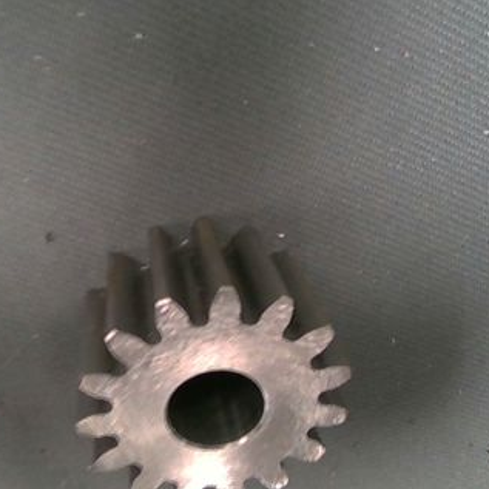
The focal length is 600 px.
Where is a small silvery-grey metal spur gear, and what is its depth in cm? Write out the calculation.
Location: (185, 421)
Endpoints: (88, 353), (349, 377)
Apparent size = √((349 − 88)² + (377 − 353)²) = 262 px
True size ≈ 3.9 cm
Depth = focal length × true size ÷ apparent size = 600 × 3.9 ÷ 262 = 8.9 cm
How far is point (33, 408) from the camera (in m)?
0.12
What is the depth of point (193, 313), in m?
0.09
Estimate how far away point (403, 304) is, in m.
0.12
